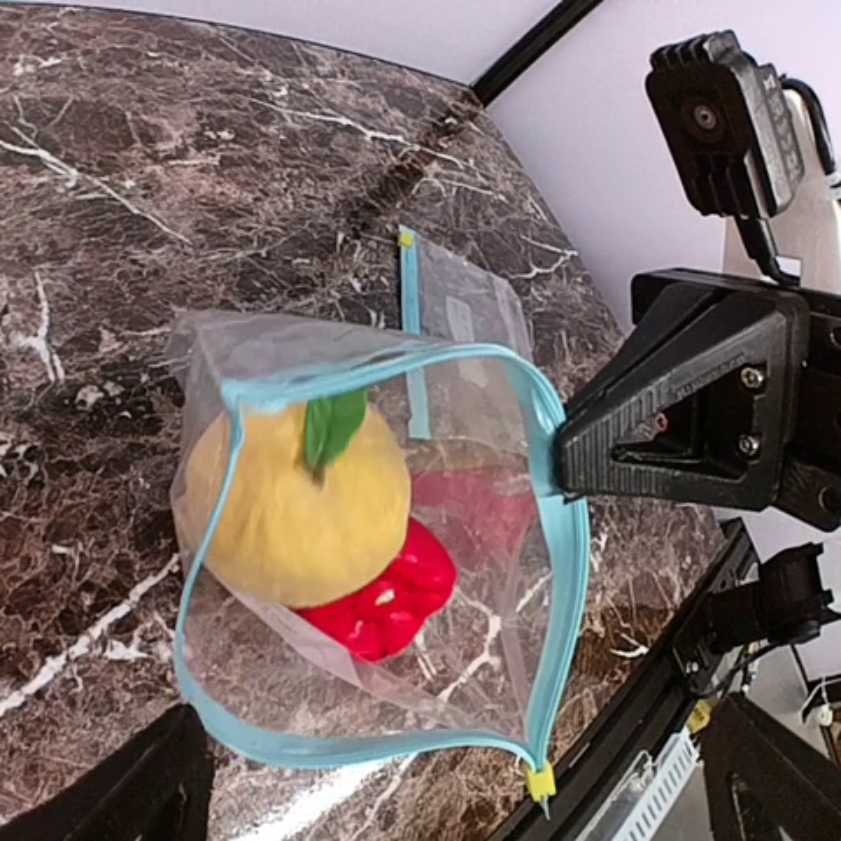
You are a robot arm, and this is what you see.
aim check on the food near 307,535, tolerance 3 cm
a) Yes
b) No
b
aim check on the pepper near 377,621, tolerance 4.2 cm
a) Yes
b) No
b
does the gripper need to shift right to line up with the bag near 275,675
a) No
b) Yes
a
what's the forward distance to the bag near 275,675 from the fingertips along the approach axis
a) 7 cm
b) 14 cm
b
